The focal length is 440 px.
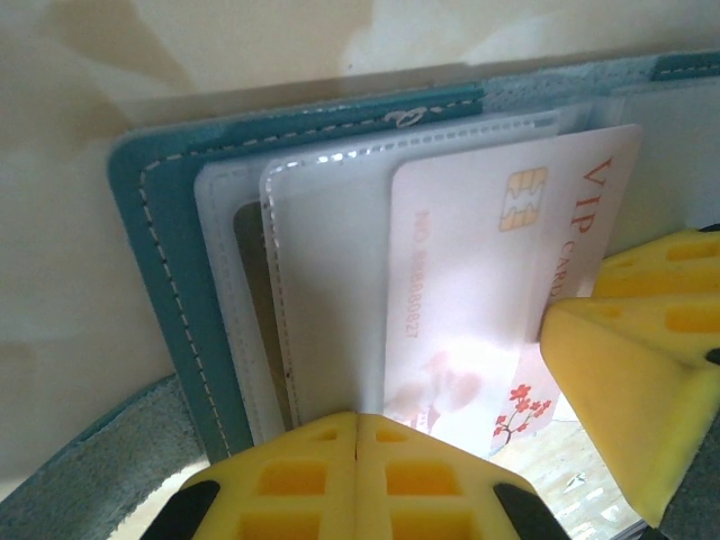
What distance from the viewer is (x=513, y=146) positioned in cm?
7.2

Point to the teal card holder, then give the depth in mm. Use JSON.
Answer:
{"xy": [159, 282], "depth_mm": 63}

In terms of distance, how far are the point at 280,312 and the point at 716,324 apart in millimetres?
76

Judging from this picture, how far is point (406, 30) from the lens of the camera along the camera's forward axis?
0.066 meters

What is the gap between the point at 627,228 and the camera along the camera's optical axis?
0.105 m

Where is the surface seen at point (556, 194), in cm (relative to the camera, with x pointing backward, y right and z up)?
(-8.2, 3.8, 1.5)

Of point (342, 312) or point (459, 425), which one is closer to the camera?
point (342, 312)

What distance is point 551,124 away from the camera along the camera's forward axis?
0.075 metres

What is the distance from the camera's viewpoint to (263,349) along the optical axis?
7.2 cm

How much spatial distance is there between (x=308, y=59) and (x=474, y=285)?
0.049 m

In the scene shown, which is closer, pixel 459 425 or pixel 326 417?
pixel 326 417

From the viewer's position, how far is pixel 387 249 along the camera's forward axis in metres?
0.072

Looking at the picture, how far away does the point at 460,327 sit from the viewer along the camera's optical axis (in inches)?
3.51

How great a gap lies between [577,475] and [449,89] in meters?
0.187

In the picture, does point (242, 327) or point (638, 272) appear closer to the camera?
point (242, 327)

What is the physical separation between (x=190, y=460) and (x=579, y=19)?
10.8 cm

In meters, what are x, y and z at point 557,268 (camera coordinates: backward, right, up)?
(-0.093, 0.043, 0.001)

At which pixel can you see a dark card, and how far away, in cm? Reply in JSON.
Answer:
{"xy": [253, 293], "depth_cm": 6.7}

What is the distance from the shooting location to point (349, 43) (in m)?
0.063
